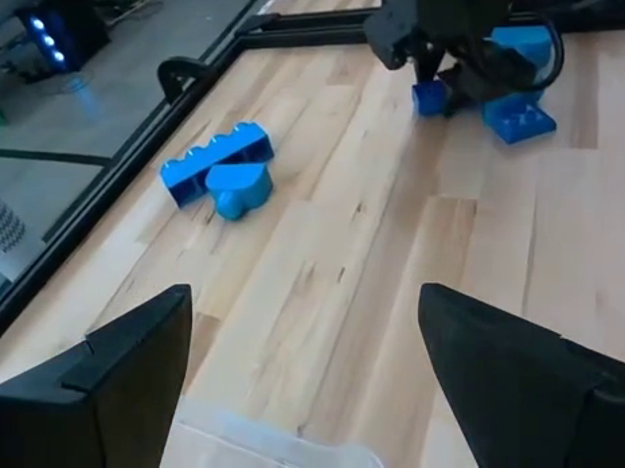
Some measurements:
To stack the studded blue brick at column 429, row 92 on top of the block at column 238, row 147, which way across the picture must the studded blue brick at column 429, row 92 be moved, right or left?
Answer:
Left.
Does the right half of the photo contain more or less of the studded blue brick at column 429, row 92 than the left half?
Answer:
More.
